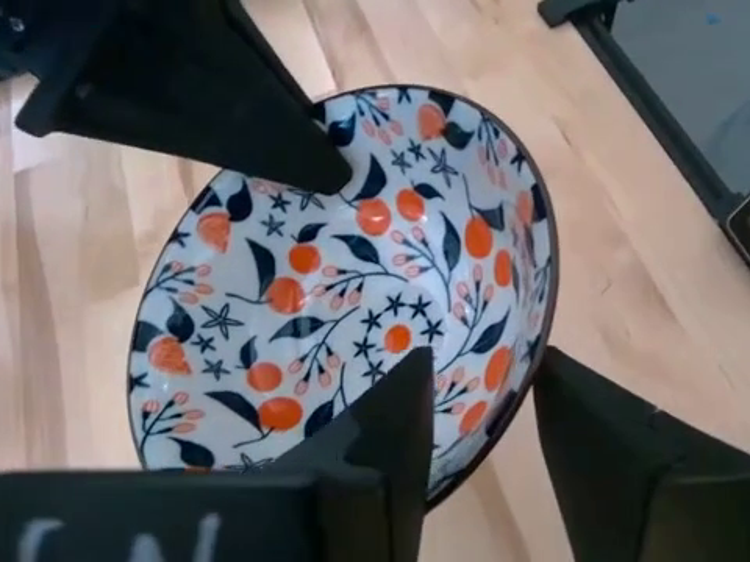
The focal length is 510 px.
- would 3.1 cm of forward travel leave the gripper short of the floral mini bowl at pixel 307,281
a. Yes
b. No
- a
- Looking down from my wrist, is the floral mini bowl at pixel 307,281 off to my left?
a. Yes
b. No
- a
